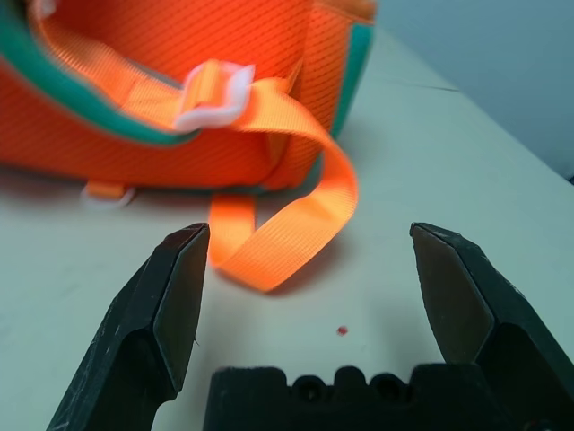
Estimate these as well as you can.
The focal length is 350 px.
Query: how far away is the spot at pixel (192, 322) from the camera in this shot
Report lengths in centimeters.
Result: Roughly 10.3 centimeters
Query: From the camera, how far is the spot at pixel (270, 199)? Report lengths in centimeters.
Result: Roughly 22.0 centimeters
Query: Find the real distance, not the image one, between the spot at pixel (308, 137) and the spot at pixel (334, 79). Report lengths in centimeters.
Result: Roughly 3.4 centimeters
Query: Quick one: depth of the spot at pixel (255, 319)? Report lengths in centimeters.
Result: Roughly 15.6 centimeters
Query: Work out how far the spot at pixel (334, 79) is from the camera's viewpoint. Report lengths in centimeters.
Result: Roughly 18.5 centimeters
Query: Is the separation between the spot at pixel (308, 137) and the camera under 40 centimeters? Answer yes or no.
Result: Yes
